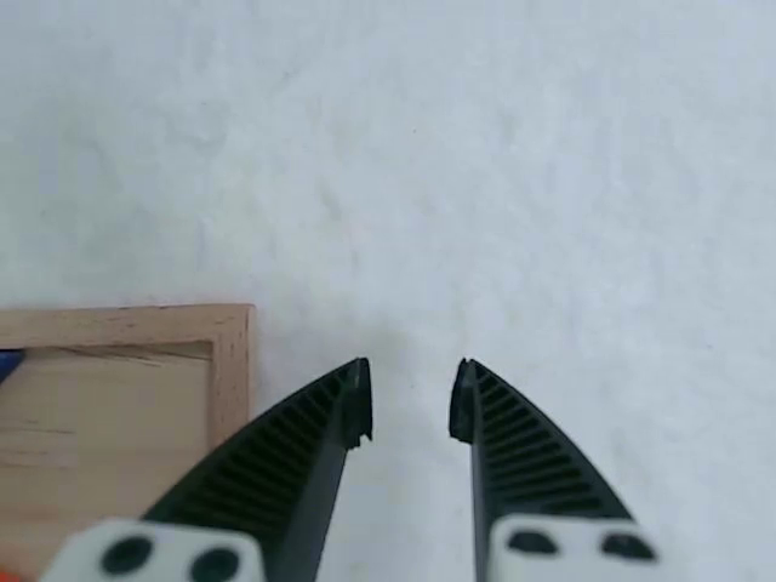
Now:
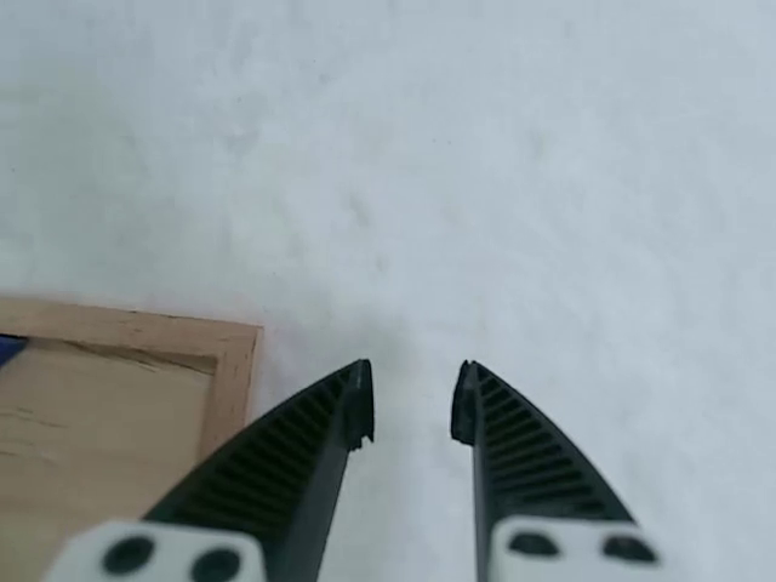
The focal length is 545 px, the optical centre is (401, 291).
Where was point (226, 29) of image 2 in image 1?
[188, 32]
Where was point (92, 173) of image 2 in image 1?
[70, 188]
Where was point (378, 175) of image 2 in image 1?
[351, 168]
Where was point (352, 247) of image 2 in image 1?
[329, 244]
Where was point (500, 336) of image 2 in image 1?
[483, 323]
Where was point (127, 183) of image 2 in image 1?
[105, 195]
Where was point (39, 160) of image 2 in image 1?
[19, 179]
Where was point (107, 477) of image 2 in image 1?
[109, 481]
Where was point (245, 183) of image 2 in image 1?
[219, 187]
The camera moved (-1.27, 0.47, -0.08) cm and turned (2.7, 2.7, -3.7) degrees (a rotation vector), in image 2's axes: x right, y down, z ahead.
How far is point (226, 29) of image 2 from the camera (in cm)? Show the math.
Same point in image 1: (188, 32)
Lens distortion: small
With the camera's turn undone = (188, 32) rotated by (-2.7, -2.7, 3.7) degrees = (179, 44)
Shift in x = 179 − 226 = -47 px
Pixels from centre = 179 − 401 = -222 px
Depth = (focal length × move right − pixels from centre × move ahead) ÷ shift = (545 × (-1.27) − (-222) × (-0.08)) ÷ (-47) = (-692.15 − 17.76) ÷ (-47) = -709.91 ÷ (-47) = 15.1 cm
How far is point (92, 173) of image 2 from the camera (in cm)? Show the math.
Same point in image 1: (70, 188)
Lens distortion: small
With the camera's turn undone = (70, 188) rotated by (-2.7, -2.7, 3.7) degrees = (44, 189)
Shift in x = 44 − 92 = -48 px
Pixels from centre = 44 − 401 = -357 px
Depth = (focal length × move right − pixels from centre × move ahead) ÷ shift = (545 × (-1.27) − (-357) × (-0.08)) ÷ (-48) = (-692.15 − 28.56) ÷ (-48) = -720.71 ÷ (-48) = 15.0 cm
